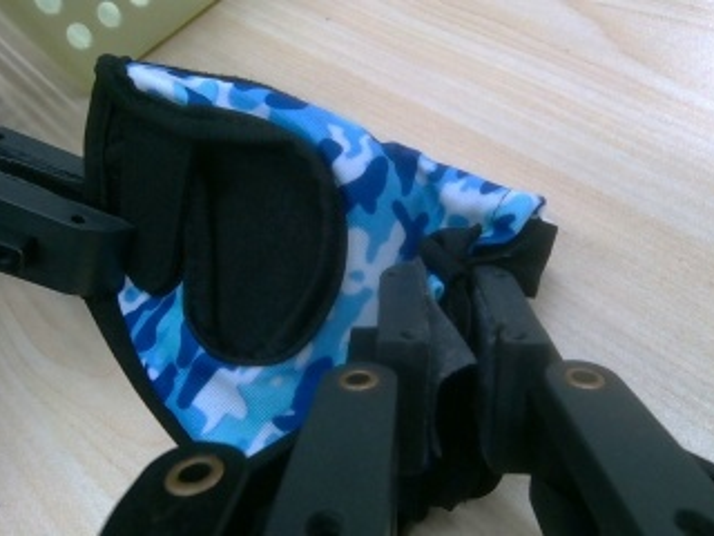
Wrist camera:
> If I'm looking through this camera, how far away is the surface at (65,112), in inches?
about 8.8 in
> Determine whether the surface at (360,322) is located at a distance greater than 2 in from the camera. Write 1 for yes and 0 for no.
1
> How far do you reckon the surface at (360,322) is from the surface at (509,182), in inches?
about 3.0 in
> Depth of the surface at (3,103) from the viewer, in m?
about 0.240 m
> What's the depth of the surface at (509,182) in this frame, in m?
about 0.143 m
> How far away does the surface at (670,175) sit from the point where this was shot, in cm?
about 12.9 cm
